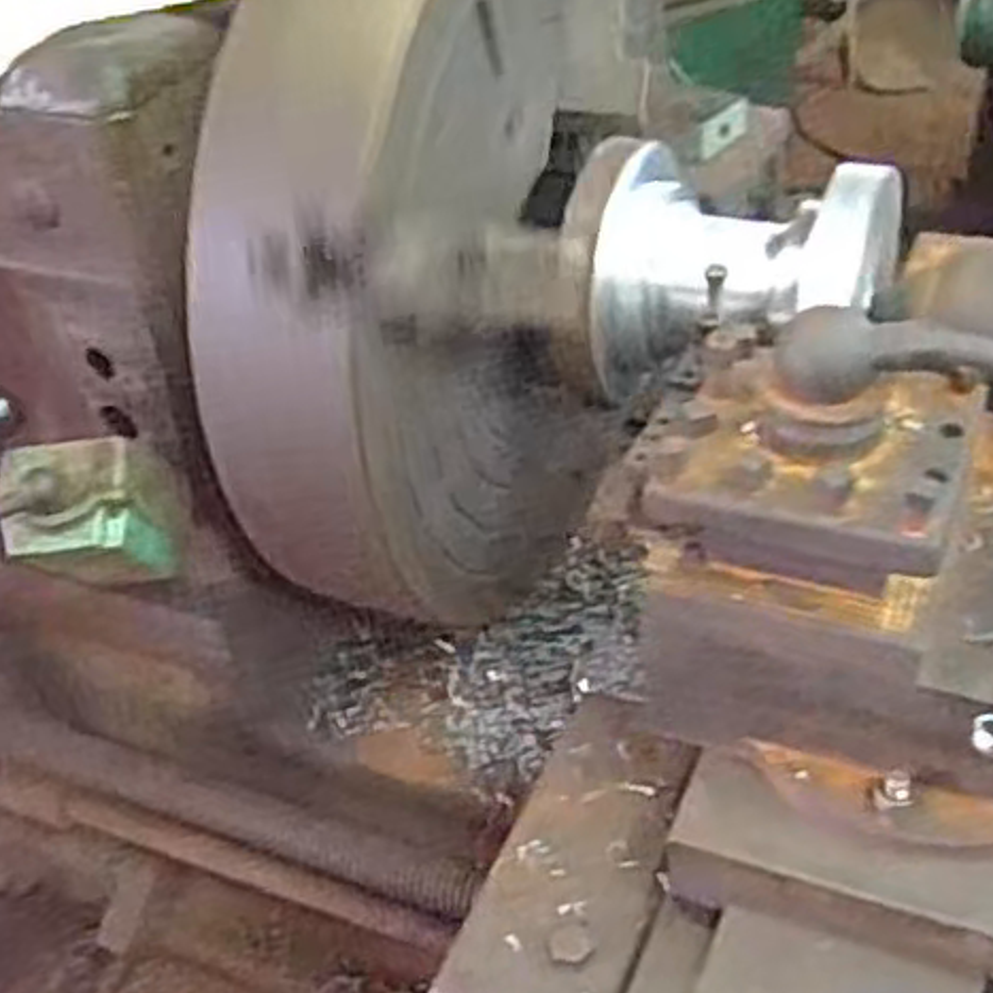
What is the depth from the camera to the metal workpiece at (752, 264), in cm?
78.6
